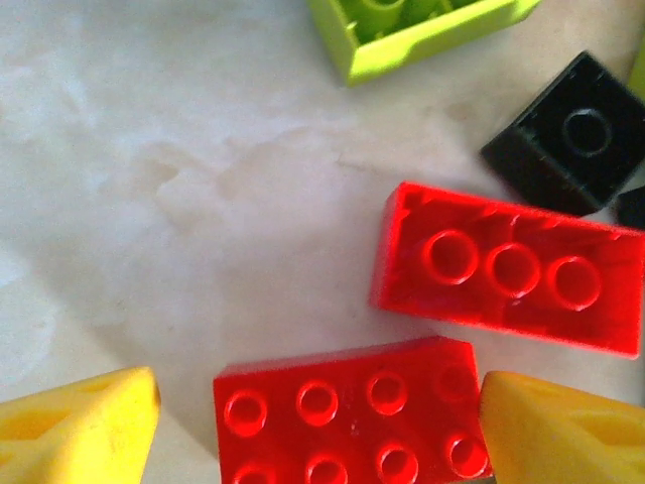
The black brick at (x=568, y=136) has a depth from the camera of 103 millimeters.
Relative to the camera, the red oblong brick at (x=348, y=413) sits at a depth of 91 millimeters.
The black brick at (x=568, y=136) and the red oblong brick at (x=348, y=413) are 91 millimeters apart.
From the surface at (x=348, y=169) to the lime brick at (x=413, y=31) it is 41 millimeters.
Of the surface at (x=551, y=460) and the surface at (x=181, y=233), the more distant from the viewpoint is the surface at (x=181, y=233).
